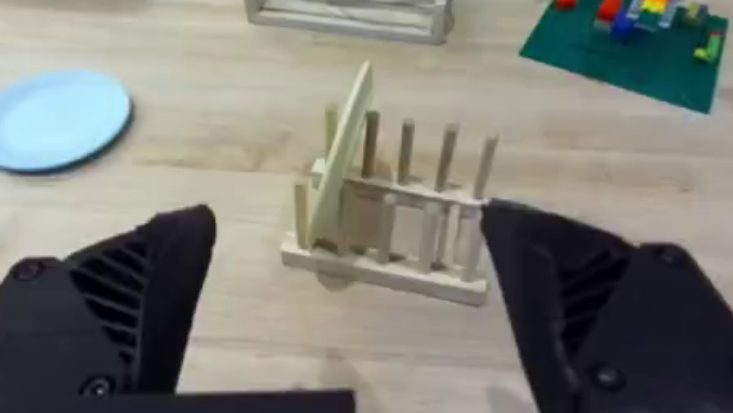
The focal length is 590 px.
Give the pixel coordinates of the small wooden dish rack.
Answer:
[389, 217]

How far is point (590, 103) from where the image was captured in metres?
0.488

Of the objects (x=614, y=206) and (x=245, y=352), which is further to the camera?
(x=614, y=206)

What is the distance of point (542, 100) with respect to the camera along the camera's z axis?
48.9 cm

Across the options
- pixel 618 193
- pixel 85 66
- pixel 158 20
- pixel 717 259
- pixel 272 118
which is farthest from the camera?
pixel 158 20

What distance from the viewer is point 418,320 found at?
35.2 centimetres

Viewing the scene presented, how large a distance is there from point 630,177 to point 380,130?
187 mm

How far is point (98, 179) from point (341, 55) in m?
0.230

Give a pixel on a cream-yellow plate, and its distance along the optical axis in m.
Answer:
[341, 166], 0.301 m

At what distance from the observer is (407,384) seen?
328mm

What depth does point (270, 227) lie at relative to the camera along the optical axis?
0.391m

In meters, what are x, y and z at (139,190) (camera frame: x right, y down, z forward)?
(-0.159, -0.011, 0.405)

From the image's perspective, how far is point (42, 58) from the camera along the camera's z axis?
495mm

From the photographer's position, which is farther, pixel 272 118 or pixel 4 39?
pixel 4 39

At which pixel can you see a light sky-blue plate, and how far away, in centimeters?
(52, 119), 44.0 centimeters

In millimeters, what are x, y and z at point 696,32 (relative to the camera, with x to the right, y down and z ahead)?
(311, -164, 557)

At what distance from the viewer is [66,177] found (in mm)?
409

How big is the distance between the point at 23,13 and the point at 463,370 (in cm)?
51.3

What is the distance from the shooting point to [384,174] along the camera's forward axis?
0.426 meters

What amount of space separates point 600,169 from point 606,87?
0.338 ft
